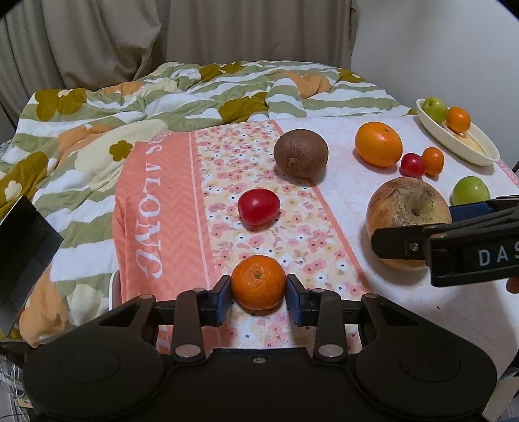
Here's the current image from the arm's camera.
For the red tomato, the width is 3.5 cm.
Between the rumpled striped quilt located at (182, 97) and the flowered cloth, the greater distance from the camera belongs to the rumpled striped quilt.
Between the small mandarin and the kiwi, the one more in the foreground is the small mandarin.
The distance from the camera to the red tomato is 18.9 cm.
